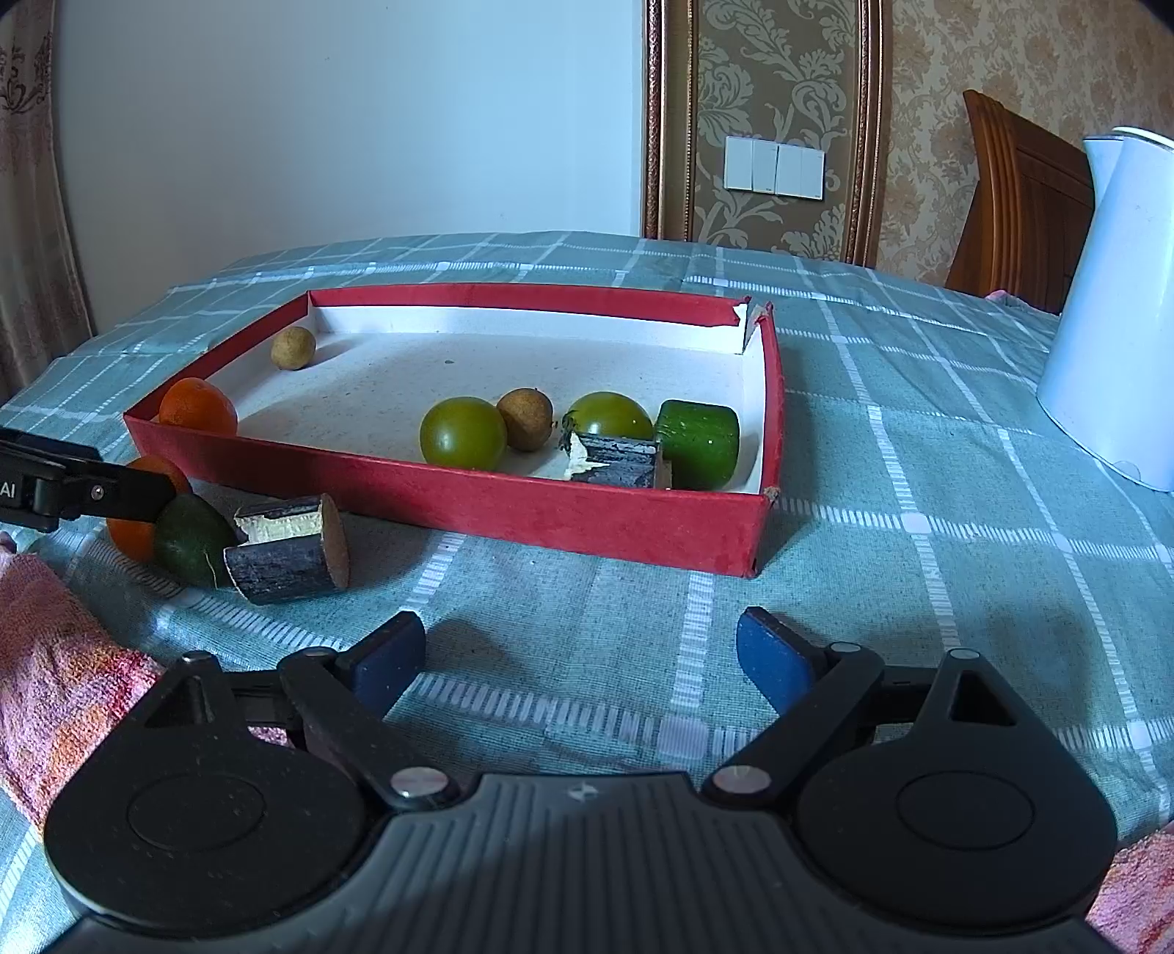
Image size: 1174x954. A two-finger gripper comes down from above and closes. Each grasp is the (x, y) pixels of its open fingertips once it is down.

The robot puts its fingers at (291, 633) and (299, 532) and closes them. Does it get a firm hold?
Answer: Yes

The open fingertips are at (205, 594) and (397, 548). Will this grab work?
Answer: Yes

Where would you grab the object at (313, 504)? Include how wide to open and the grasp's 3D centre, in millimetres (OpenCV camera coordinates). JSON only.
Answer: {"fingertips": [[214, 605], [387, 548]], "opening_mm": 67, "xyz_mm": [-97, 30, 167]}

